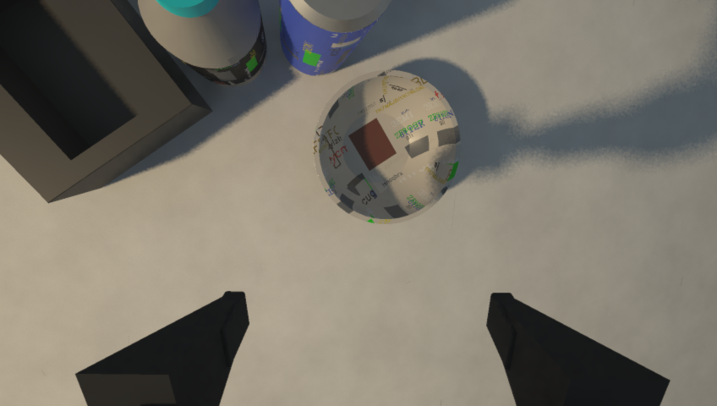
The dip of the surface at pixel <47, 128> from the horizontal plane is 89°.
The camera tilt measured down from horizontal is 75°.
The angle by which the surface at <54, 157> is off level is 0°.
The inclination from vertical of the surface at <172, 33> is 30°.
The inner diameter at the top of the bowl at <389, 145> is 10.5 cm.
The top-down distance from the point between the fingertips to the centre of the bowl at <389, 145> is 7.7 cm.
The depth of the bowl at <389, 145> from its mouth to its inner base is 4.0 cm.
